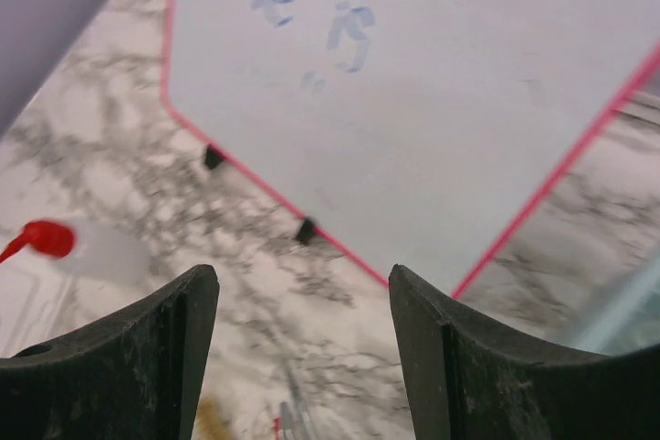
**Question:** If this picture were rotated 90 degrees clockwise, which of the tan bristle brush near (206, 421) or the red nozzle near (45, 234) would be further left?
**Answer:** the tan bristle brush

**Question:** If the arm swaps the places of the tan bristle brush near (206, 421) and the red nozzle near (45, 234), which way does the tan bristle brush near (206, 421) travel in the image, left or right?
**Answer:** left

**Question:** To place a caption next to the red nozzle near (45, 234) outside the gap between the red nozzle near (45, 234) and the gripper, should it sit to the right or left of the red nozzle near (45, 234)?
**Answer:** left

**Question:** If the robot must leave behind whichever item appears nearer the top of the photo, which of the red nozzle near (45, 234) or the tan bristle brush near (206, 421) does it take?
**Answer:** the tan bristle brush

